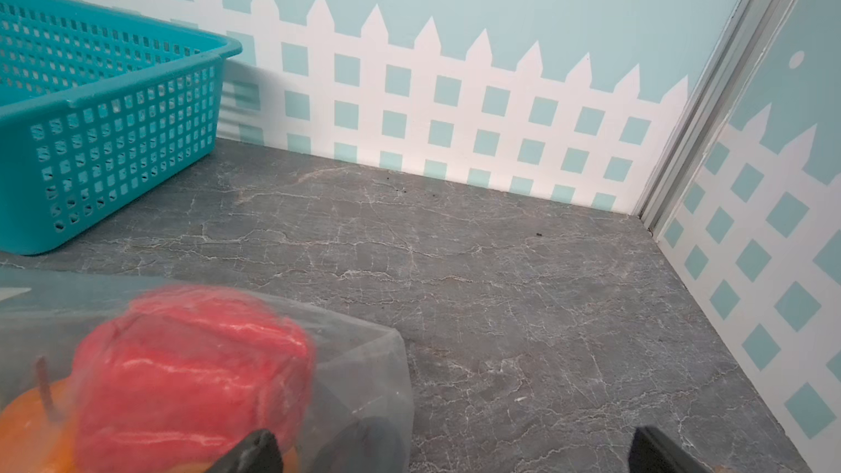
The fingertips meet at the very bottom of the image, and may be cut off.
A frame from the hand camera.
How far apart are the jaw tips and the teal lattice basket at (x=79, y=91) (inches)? 11.6 in
